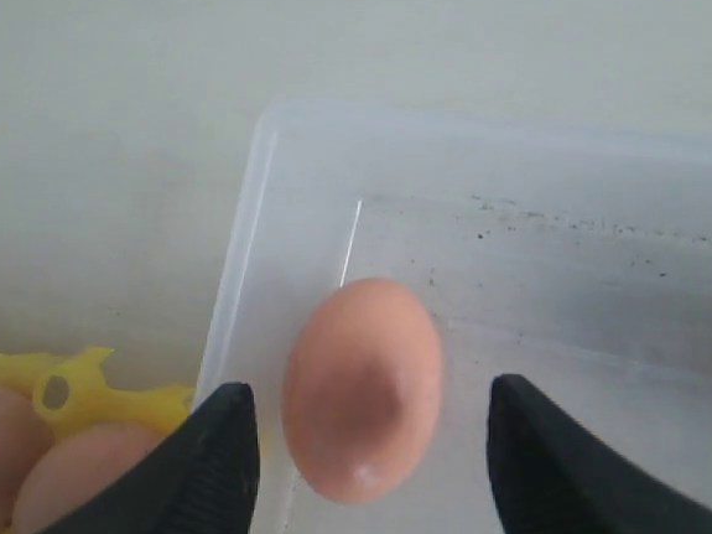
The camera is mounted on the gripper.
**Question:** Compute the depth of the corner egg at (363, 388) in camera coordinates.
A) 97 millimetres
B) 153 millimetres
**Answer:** B) 153 millimetres

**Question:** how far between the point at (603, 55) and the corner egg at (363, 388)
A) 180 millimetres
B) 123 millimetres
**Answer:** B) 123 millimetres

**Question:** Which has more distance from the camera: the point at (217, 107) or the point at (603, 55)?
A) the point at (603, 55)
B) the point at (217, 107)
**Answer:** B) the point at (217, 107)

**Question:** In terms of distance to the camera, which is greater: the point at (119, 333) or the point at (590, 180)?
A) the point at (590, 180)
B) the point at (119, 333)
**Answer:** B) the point at (119, 333)

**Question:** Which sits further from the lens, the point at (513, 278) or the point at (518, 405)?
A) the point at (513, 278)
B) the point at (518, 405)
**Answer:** A) the point at (513, 278)

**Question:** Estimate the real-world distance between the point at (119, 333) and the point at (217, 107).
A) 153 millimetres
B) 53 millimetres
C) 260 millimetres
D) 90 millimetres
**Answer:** D) 90 millimetres

